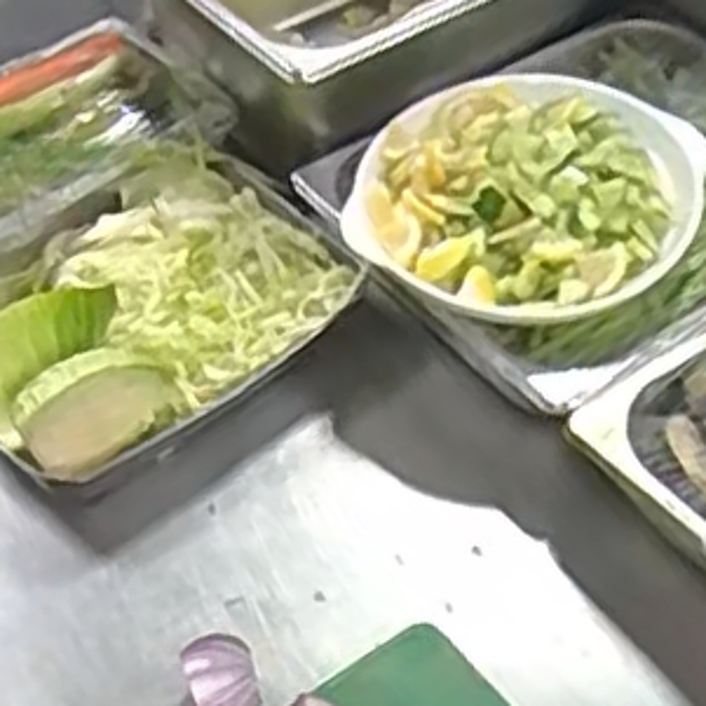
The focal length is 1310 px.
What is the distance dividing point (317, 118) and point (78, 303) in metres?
0.210

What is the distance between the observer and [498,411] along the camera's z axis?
81.1 centimetres

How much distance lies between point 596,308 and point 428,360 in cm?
11.3

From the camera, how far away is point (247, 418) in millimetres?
802

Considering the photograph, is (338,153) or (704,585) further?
(338,153)

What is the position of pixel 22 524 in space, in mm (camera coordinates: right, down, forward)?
(-193, 100, 752)

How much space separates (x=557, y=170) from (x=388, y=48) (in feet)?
0.459

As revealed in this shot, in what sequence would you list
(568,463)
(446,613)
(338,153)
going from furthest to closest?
(338,153), (568,463), (446,613)

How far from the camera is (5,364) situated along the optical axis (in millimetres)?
789

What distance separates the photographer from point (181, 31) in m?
1.031

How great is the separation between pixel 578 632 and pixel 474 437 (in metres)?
0.145

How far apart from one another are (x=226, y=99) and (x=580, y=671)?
0.469 metres

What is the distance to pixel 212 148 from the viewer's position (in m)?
0.890

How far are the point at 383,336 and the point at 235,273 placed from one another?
0.102 meters

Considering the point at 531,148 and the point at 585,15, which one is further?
the point at 585,15

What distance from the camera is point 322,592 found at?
0.716 m

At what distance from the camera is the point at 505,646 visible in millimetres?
700

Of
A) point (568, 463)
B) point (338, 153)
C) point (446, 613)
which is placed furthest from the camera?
point (338, 153)

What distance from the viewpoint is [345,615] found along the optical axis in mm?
707

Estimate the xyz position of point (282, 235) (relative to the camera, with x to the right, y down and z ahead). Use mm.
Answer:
(-46, -77, 862)

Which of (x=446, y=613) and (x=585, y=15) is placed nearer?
(x=446, y=613)

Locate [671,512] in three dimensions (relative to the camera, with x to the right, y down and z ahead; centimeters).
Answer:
(16.3, 8.2, 68.2)

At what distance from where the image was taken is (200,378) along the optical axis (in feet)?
2.556
